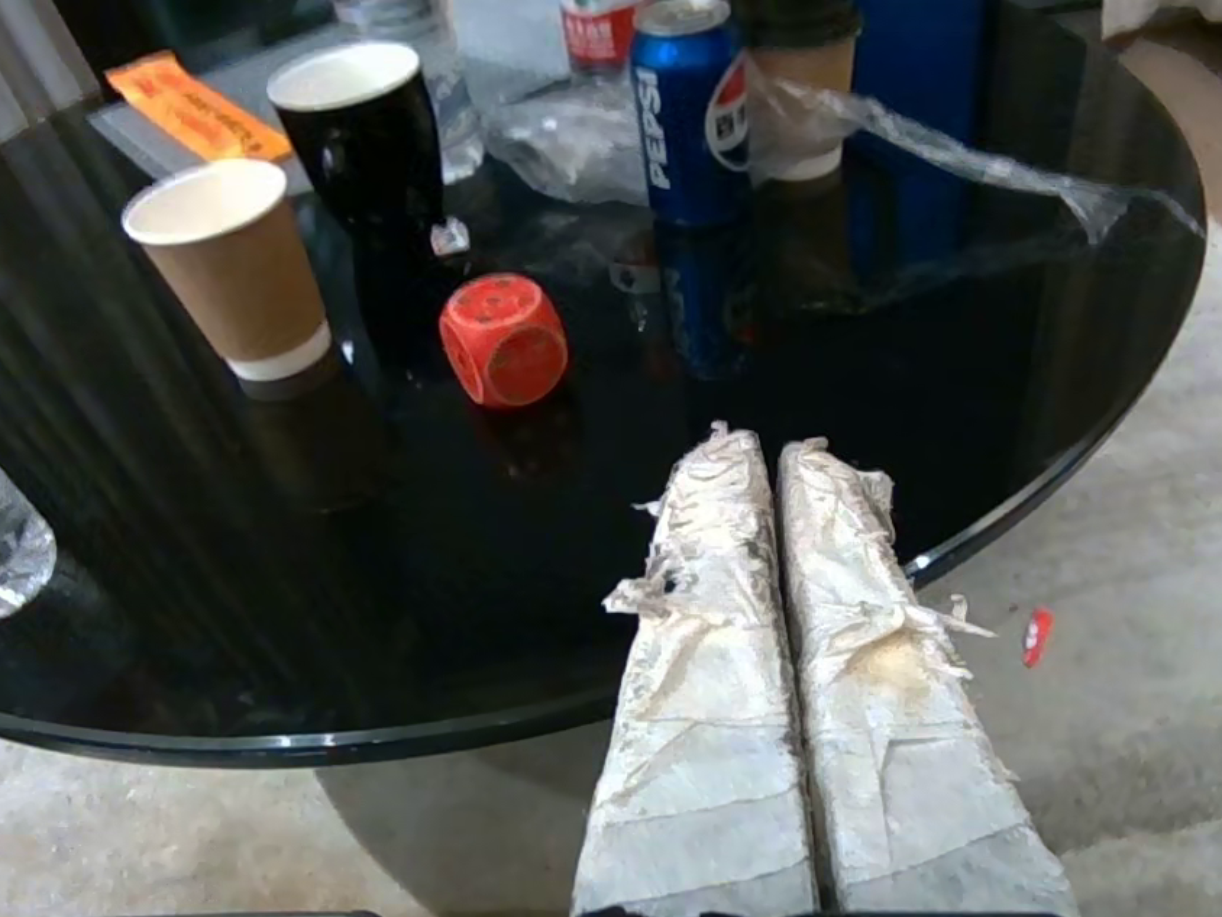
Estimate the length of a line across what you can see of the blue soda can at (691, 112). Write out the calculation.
True span ≈ 6.2 cm
Edge pixels: (639, 116), (746, 108)
Span in the image = √((746 - 639)² + (116 - 108)²) = 107 px
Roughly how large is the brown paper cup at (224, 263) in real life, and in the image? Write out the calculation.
True span ≈ 11.4 cm
Edge pixels: (193, 170), (264, 382)
Span in the image = √((264 - 193)² + (382 - 170)²) = 224 px
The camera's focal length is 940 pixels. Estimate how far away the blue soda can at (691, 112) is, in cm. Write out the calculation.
Distance = focal length · true span / span in the image = 940 · 6.2 / 107 = 54.5 cm
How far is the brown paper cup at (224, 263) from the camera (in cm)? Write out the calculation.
Distance = focal length · true span / span in the image = 940 · 11.4 / 224 = 47.8 cm
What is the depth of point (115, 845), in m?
0.81
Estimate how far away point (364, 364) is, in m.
0.52
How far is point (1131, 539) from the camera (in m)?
0.91
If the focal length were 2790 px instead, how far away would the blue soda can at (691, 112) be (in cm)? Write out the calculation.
Distance = focal length · true span / span in the image = 2790 · 6.2 / 107 = 161.7 cm
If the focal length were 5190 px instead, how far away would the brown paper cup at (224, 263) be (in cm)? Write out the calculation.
Distance = focal length · true span / span in the image = 5190 · 11.4 / 224 = 264.1 cm
